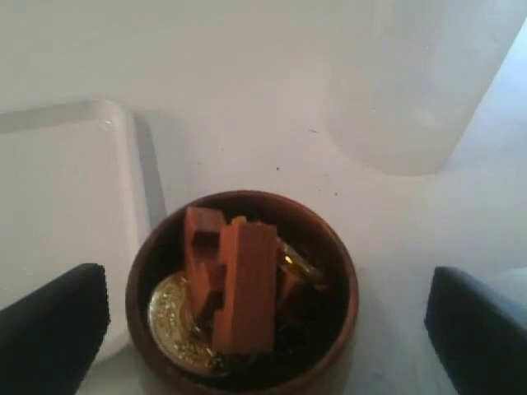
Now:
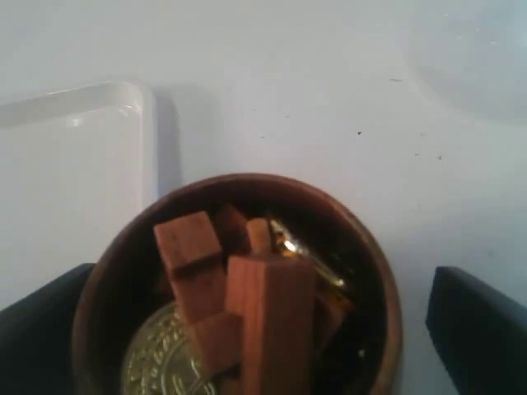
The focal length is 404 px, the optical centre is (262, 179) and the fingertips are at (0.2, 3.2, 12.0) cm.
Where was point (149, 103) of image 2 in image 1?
[130, 122]
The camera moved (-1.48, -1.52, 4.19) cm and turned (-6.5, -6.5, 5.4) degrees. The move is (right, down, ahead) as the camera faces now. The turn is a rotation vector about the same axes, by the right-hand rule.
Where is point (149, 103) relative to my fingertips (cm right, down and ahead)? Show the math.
In image 1: (130, 122)
Lens distortion: too large to triangulate
Estimated depth ≈ 23.3 cm
Right of the camera = (x - centre x) * depth / focal length = (149 - 262) * 23.3 / 404 = -6.5 cm
Down from the camera = (y - centre y) * depth / focal length = (103 - 179) * 23.3 / 404 = -4.4 cm
Offset = (right, down, depth) - fingertips = (-6.5, -4.4, 23.3) - (0.2, 3.2, 12.0) = (-6.7, -7.6, 11.3) cm
Is that point where the fingertips would close? no
